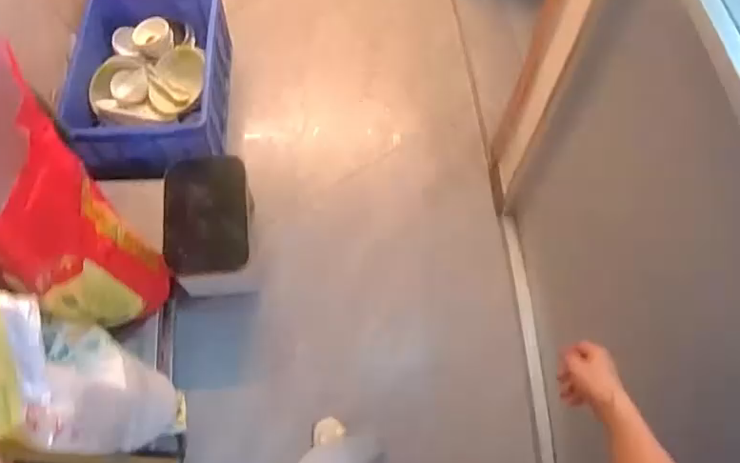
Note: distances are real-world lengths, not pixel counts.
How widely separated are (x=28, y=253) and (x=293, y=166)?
3.293 ft

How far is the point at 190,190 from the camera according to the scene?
1409mm

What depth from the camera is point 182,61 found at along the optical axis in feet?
5.318

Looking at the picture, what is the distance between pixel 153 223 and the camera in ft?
4.502

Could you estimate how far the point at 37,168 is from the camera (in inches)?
27.94

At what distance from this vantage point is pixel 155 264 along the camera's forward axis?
4.038 feet

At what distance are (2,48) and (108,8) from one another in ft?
2.901

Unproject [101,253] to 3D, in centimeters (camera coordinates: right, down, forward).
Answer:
(-47.5, 5.6, 97.5)

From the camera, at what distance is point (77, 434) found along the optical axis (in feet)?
2.308

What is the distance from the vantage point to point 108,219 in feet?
3.320

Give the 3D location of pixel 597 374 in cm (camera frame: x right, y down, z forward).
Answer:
(26.0, 17.5, 63.2)

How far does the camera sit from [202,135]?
139.3 centimetres

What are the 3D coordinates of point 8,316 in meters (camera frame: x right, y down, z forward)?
(-0.404, 0.118, 0.574)

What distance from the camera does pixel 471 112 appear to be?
174.3cm
